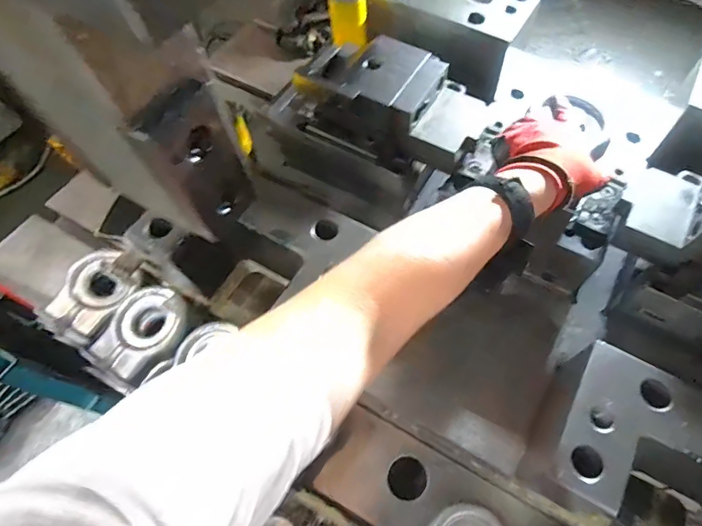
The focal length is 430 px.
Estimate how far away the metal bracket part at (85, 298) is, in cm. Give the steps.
Endpoints: (127, 251), (54, 333)
Real size ≈ 15.3 cm
Size in the image = √((127 - 54)² + (333 - 251)²) = 110 px
Distance from the camera = focal length × real size / size in the image = 430 × 15.3 / 110 = 59.8 cm
